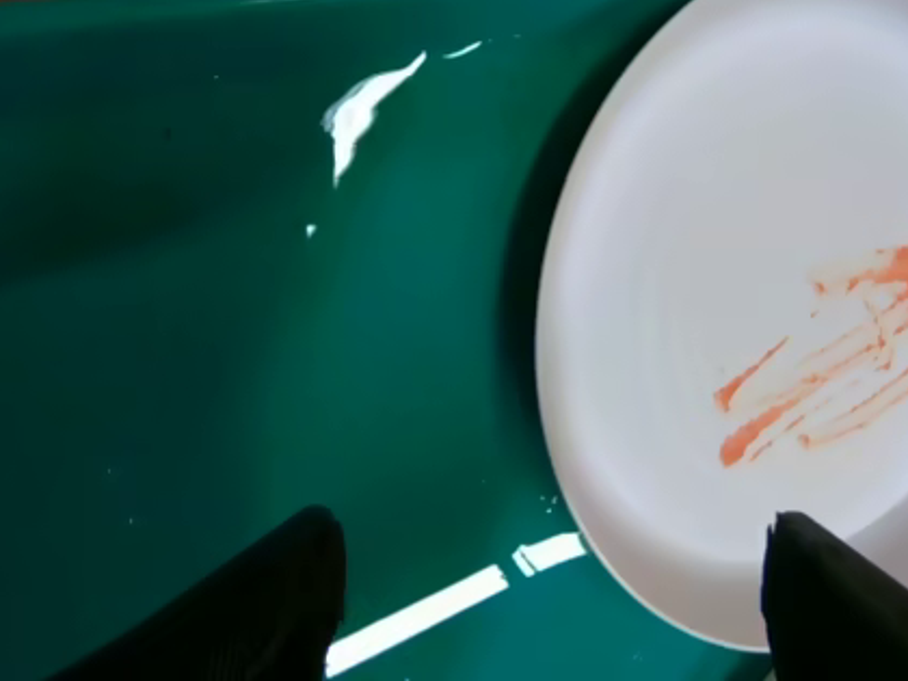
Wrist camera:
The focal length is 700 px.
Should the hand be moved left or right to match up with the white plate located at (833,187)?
Hmm, right.

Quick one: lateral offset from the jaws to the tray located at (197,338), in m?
0.073 meters left to line up with the tray located at (197,338).

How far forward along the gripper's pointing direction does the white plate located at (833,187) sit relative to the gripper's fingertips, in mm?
118 millimeters in the pointing direction.

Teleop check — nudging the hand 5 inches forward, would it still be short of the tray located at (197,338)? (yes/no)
no

